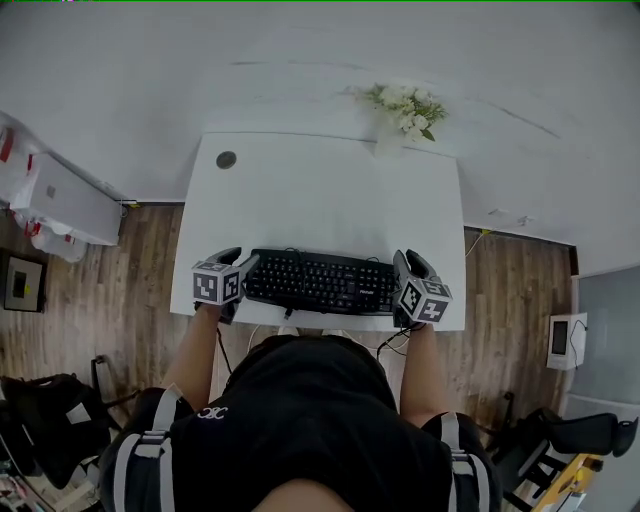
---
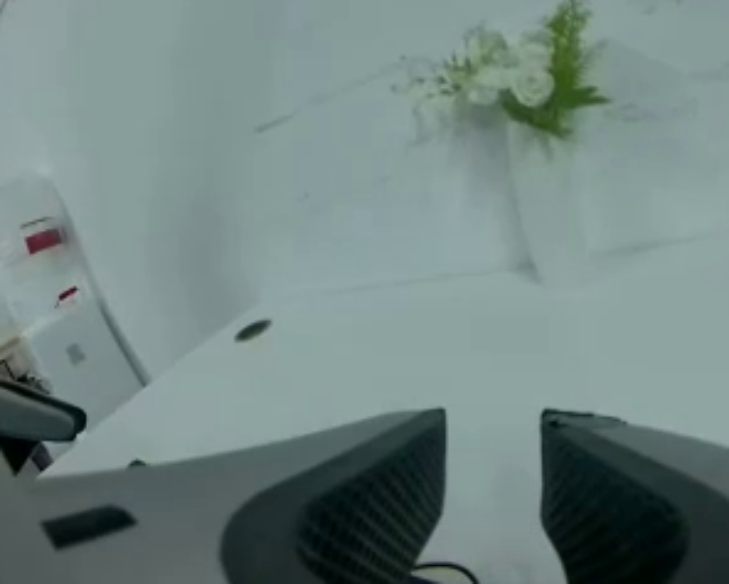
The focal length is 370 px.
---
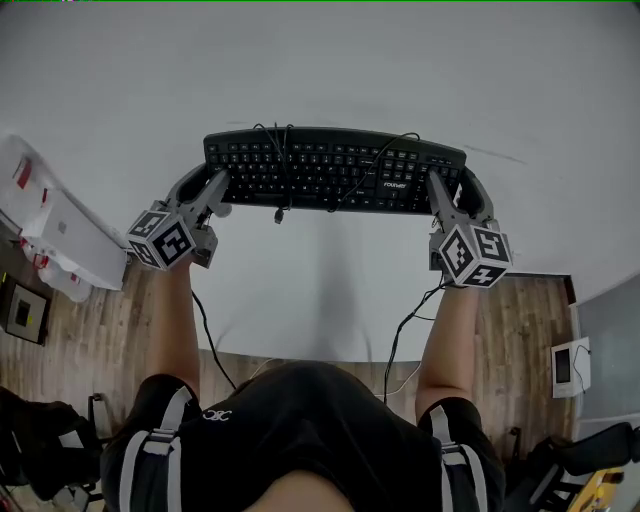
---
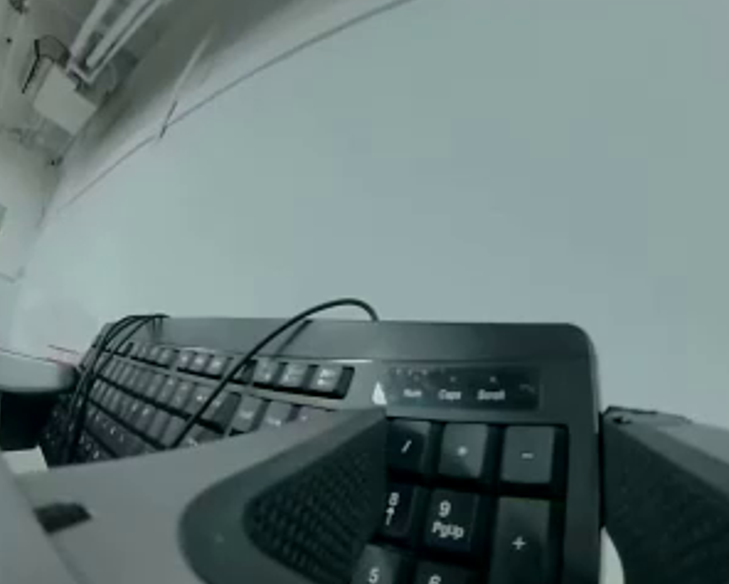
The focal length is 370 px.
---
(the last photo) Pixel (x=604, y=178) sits 15.8 inches from the camera.
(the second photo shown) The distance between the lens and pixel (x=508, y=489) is 8.8 inches.
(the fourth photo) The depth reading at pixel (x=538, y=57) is 20.4 inches.
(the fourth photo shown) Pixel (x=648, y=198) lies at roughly 14.1 inches from the camera.
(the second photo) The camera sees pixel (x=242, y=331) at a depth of 27.2 inches.
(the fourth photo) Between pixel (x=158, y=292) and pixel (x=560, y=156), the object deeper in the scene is pixel (x=158, y=292).
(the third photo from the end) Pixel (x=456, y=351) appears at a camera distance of 15.3 inches.
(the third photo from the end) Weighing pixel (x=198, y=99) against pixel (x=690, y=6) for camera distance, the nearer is pixel (x=690, y=6).
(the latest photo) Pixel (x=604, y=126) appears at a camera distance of 16.3 inches.
